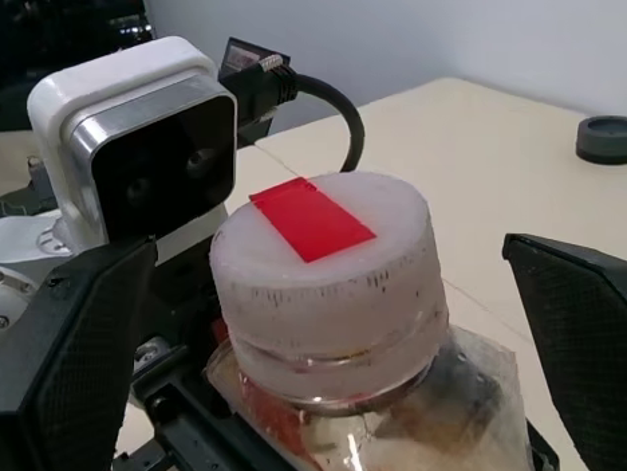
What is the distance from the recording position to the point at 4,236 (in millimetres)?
219

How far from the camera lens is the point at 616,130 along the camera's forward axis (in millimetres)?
594

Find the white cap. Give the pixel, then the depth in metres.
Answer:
[328, 282], 0.089 metres

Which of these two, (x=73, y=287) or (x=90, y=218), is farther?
(x=90, y=218)

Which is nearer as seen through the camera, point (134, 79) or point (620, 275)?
point (620, 275)

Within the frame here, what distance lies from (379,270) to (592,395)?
0.116 feet

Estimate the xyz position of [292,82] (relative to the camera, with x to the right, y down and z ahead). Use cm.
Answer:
(-0.6, -4.8, 16.2)

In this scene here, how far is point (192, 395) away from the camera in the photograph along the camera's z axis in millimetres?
152

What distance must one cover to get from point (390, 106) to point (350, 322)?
0.75 meters

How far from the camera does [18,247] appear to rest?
0.21m

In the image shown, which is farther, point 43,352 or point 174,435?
point 174,435

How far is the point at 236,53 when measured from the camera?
981 mm

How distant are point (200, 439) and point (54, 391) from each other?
0.303 feet

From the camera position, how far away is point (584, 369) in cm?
8.3

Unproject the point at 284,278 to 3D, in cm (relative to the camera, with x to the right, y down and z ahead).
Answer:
(-0.5, 0.7, 9.1)

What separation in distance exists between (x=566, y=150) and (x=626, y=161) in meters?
0.06

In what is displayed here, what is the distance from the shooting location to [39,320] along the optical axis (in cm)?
6.8

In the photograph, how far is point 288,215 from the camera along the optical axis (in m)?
0.11
